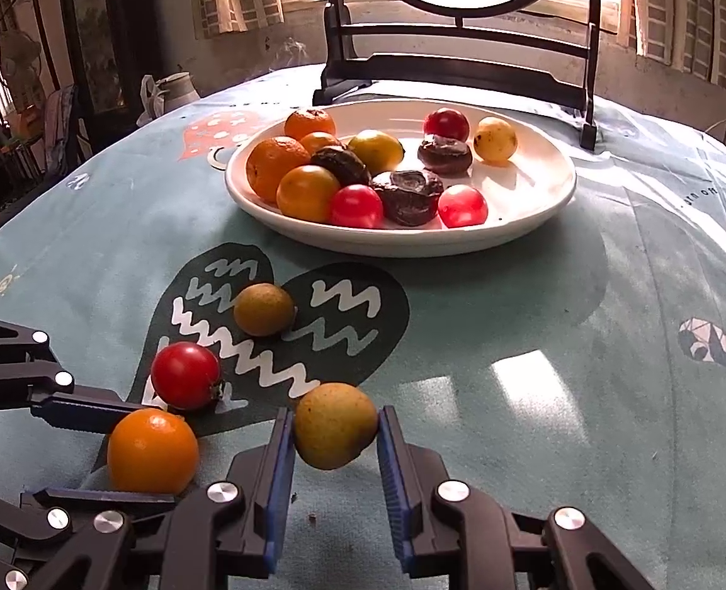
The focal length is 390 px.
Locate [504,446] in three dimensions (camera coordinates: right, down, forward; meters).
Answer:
(0.054, 0.056, 0.131)

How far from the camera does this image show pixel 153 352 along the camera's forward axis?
0.596ft

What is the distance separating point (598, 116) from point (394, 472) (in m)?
0.579

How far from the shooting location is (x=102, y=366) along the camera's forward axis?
17.5 cm

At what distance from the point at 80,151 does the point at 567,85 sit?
6.869 ft

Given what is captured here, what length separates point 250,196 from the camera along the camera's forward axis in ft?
0.805

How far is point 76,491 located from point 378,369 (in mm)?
130

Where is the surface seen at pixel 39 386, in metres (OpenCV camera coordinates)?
(-0.129, 0.034, 0.112)

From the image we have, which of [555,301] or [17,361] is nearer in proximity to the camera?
[17,361]

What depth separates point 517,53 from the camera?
85.0 centimetres

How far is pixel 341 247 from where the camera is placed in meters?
0.198

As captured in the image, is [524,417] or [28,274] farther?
[28,274]

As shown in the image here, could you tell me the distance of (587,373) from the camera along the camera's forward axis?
0.150 m

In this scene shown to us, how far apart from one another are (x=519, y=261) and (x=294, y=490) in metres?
0.170

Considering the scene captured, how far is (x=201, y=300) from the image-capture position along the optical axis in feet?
0.691

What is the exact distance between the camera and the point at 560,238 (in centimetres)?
22.6

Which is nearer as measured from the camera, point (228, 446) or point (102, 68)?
point (228, 446)

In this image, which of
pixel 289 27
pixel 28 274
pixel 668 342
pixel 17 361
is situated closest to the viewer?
pixel 17 361

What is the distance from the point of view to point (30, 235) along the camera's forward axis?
0.987ft

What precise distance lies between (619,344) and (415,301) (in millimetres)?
107

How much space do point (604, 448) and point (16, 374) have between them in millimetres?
234

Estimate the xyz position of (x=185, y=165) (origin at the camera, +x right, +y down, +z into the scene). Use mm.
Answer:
(-180, -137, 354)

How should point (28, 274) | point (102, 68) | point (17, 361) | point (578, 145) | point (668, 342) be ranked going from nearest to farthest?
1. point (17, 361)
2. point (668, 342)
3. point (28, 274)
4. point (578, 145)
5. point (102, 68)
